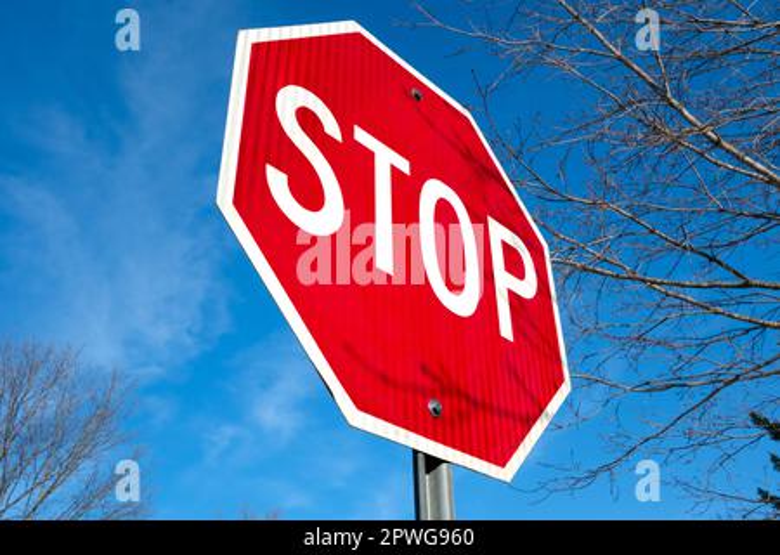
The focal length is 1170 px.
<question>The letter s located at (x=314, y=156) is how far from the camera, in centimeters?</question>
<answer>190.5 cm.</answer>
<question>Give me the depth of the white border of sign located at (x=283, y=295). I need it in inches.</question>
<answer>68.0 in.</answer>
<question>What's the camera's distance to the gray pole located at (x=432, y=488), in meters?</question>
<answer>1.829 m.</answer>
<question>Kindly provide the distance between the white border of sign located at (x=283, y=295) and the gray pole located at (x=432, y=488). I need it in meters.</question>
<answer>0.389 m.</answer>
